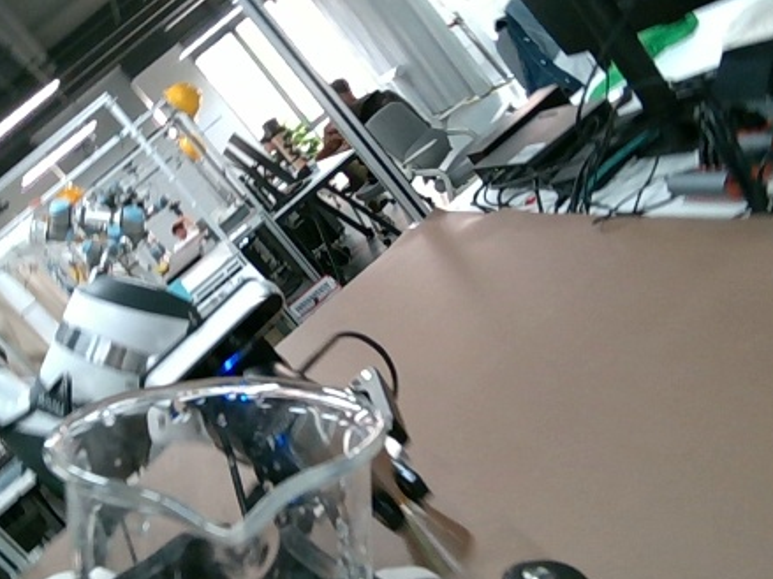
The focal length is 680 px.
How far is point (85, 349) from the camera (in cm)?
49.3
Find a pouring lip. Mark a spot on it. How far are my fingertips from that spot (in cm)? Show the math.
Where the fingertips would meet: at (251, 528), depth ≈ 16.4 cm
Pouring lip: at (129, 497), depth ≈ 10.1 cm
Forward = object depth − fingertip depth = 10.1 − 16.4 = -6.3 cm
Right of the fingertips ≈ -1.4 cm
Down from the fingertips ≈ -2.8 cm
Total distance = √(forward² + right² + down²) = √((-6.3)² + (-1.4)² + (-2.8)²) = 7.0 cm
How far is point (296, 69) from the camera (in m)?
1.43
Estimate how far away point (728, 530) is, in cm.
40.6
